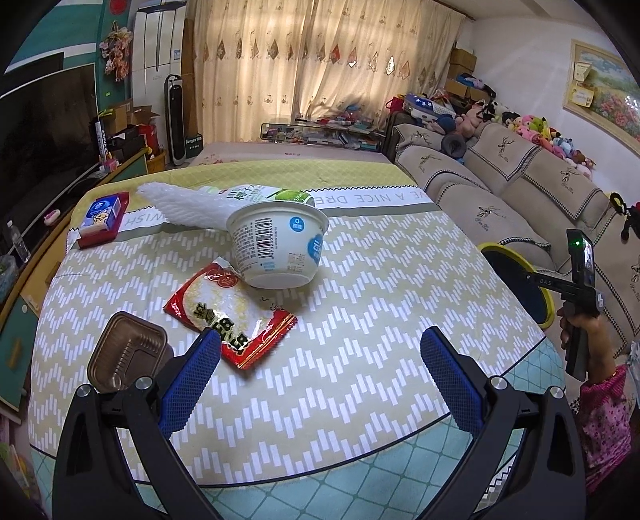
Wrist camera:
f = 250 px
the green-capped bottle located at column 260, row 194 depth from viewpoint: 0.27 m
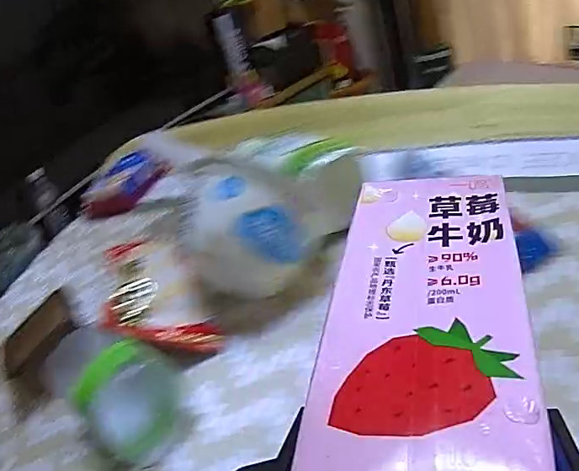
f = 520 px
point column 160, row 184 depth from viewpoint: 0.55 m
